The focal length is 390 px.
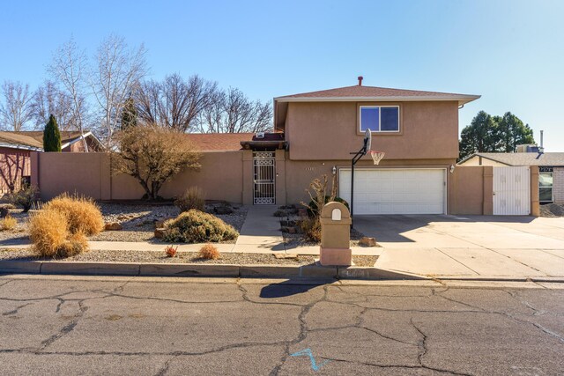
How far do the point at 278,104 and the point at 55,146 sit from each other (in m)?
13.4

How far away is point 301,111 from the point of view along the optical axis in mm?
16938

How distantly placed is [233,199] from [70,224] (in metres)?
8.59

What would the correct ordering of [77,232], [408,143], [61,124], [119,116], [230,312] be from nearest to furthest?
[230,312]
[77,232]
[408,143]
[119,116]
[61,124]

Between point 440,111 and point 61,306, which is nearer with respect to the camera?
point 61,306

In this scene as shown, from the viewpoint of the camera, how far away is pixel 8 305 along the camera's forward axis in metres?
5.36

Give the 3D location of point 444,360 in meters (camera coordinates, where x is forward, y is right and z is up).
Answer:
(3.92, 1.65, -1.75)

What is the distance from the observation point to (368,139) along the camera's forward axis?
1157 cm

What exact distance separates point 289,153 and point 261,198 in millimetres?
2494

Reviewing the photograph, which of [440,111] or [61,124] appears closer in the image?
[440,111]

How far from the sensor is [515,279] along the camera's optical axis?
7.15 meters

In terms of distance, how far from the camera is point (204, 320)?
4.95 m

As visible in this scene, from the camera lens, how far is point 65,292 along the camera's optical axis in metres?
6.02

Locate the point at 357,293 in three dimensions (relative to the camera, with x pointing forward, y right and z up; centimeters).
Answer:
(627, 122, -171)

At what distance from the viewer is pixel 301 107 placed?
55.5 feet

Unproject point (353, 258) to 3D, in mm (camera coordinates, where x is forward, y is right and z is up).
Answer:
(8250, 1529, -1501)

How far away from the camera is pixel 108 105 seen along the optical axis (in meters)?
26.1

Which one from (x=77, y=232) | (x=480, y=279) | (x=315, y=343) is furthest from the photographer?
(x=77, y=232)

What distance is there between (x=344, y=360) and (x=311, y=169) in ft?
45.9

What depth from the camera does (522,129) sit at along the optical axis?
142 feet

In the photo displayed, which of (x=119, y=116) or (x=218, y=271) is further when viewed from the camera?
(x=119, y=116)

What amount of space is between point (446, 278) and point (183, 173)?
44.0 ft

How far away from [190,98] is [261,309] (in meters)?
36.9
